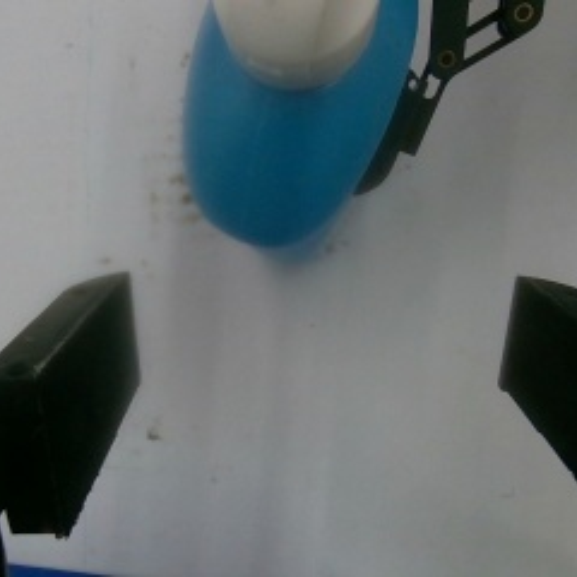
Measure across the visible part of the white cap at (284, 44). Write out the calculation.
Real span ≈ 2.7 cm
Edge pixels: (229, 44), (366, 44)
Span in pixels = 366 - 229 = 137 px
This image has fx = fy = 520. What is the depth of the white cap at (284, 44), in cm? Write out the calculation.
Distance = focal length · real span / span in pixels = 520 · 2.7 / 137 = 10.2 cm
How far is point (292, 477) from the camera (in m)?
0.29
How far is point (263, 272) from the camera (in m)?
0.29
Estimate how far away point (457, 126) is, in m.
0.28
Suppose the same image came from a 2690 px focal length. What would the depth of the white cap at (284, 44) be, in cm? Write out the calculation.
Distance = focal length · real span / span in pixels = 2690 · 2.7 / 137 = 53.0 cm
